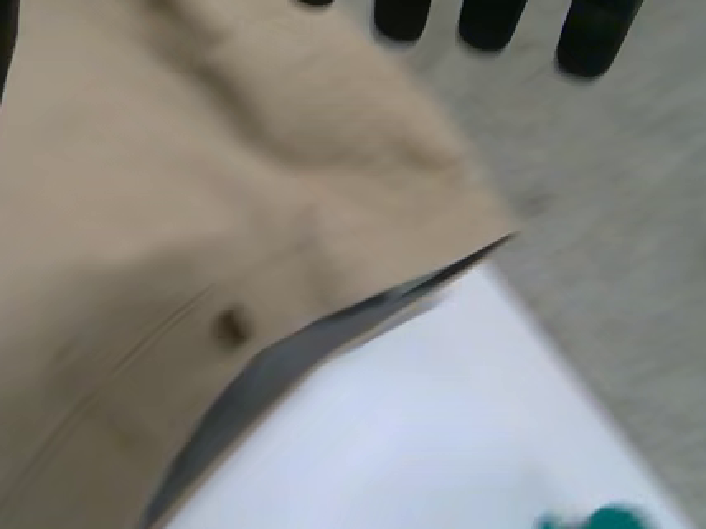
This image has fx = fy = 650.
### Which sits in front relative to the camera, point (x=551, y=244) or point (x=319, y=435)? Use a full sentence.
Measured from the camera, the closer of point (x=551, y=244) and point (x=319, y=435) is point (x=319, y=435).

### Need depth of point (x=678, y=93) from the camera. Use a full sentence.
The distance between the lens and point (x=678, y=93) is 21 inches.

### What distance separates point (x=597, y=155) from the camera? Use a full sentence.
From the look of it, point (x=597, y=155) is 23 inches from the camera.

### Distance of point (x=485, y=516) relative to point (x=551, y=244)? Use a full sentence.
The distance separating point (x=551, y=244) and point (x=485, y=516) is roughly 10 inches.

### Is point (x=555, y=99) or point (x=485, y=516) the nearer one? Use a full sentence.
Comparing point (x=555, y=99) with point (x=485, y=516), the nearer to the camera is point (x=485, y=516).

### how far away is point (x=535, y=356) from the camera in this shot
Use a full sentence.
The distance from the camera to point (x=535, y=356) is 24 inches.

### What's the straight distance from point (x=319, y=435) over to point (x=555, y=99)? Use a full sentence.
The Euclidean distance from point (x=319, y=435) to point (x=555, y=99) measures 14 inches.

### Can you estimate how far point (x=597, y=155) is from point (x=535, y=356)? Use a full sentence.
distance from point (x=535, y=356) to point (x=597, y=155) is roughly 7 inches

